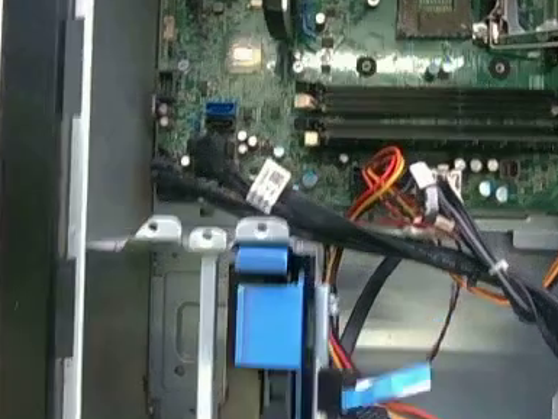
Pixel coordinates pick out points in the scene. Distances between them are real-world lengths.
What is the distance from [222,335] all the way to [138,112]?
15.1 centimetres

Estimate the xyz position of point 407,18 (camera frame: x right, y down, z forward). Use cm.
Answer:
(7.4, -11.0, 33.0)

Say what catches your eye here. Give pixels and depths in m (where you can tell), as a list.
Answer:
- small black wire plug [329,392]
- disk [265,325]: 0.188 m

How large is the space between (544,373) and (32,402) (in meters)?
0.28

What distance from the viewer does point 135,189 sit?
296 mm

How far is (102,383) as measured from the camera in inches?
10.23

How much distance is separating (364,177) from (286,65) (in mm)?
87

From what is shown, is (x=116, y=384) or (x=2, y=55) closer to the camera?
(x=2, y=55)

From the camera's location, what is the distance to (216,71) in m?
0.34

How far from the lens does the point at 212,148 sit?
0.28 meters

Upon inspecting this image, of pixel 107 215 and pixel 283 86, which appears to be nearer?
pixel 107 215

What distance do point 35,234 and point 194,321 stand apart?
0.597ft

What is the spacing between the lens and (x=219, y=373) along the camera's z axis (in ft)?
0.65

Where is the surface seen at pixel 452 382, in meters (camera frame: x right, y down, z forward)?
(0.103, 0.102, 0.339)

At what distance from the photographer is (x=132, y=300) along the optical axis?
1.021 feet

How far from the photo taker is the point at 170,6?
339 mm

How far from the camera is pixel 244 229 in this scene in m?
0.19

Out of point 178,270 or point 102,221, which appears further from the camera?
point 178,270
